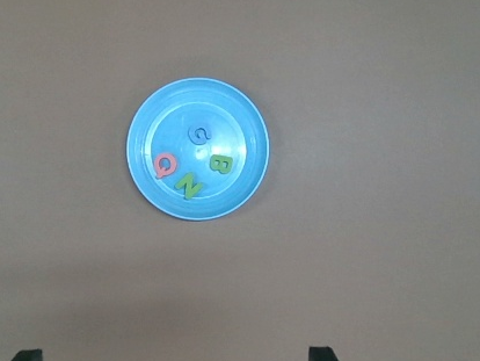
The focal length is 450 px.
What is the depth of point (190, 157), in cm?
64.4
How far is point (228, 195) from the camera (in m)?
0.634
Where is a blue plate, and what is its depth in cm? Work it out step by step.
Pixel: (198, 143)
Edge pixels: (147, 199), (247, 98)
Apparent size = sqrt((247 - 147)^2 + (199 - 98)^2) = 142 px
Real size: about 19.8 cm
Depth = focal length * real size / apparent size = 450 * 19.8 / 142 = 62.7 cm
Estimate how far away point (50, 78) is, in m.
0.656
